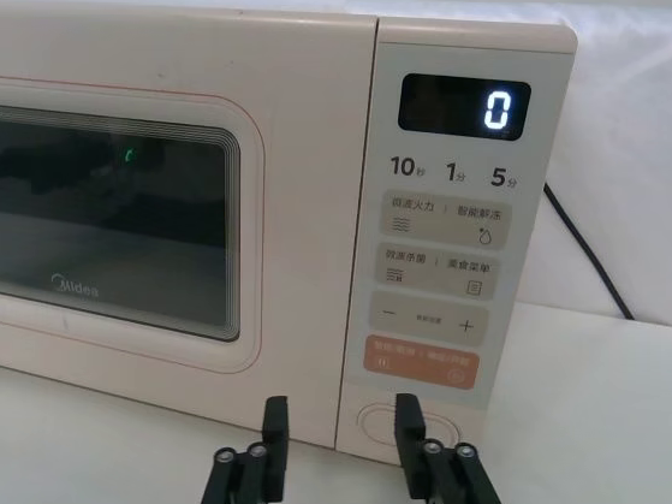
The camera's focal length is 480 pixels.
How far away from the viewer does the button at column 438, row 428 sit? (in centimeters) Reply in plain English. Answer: The camera is 26.5 cm from the button at column 438, row 428.
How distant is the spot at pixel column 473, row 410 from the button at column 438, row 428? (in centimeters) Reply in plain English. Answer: Somewhere around 2.3 cm.
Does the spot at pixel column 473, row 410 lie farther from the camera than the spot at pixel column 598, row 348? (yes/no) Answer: No
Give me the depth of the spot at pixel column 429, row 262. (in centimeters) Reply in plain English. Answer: It's about 23.3 cm away.
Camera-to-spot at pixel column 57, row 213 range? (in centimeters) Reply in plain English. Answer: The depth is 28.6 cm.
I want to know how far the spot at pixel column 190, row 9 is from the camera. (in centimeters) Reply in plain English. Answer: Close to 22.1 cm.
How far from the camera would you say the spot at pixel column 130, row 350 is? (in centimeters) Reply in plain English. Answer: 30.5 cm, roughly.
